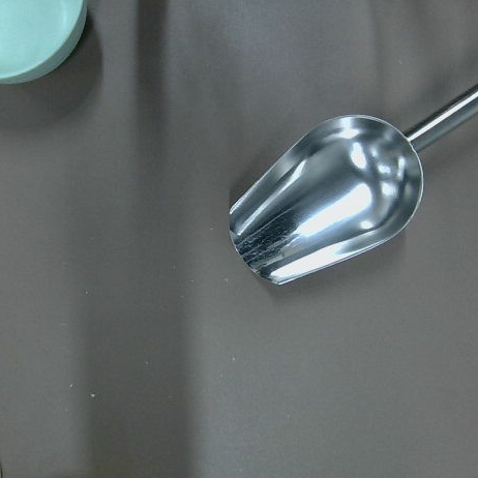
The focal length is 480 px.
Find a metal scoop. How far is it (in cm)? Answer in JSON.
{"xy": [341, 192], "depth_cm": 36.1}
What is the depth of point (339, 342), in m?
0.38
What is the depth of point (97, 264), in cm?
39.5
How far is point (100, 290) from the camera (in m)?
0.39
